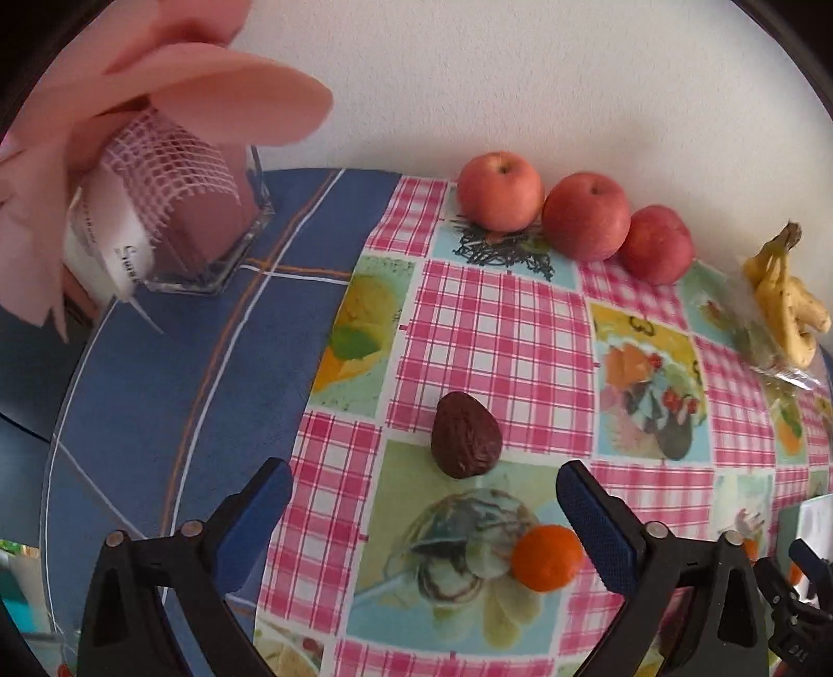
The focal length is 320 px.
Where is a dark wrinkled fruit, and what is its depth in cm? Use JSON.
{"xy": [466, 435], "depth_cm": 14.2}
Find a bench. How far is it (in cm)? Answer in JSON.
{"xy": [484, 323], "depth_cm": 19.8}
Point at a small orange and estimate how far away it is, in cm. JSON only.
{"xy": [547, 558], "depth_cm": 11.8}
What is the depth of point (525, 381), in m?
0.182
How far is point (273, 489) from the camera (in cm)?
9.0
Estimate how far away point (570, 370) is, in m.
0.186
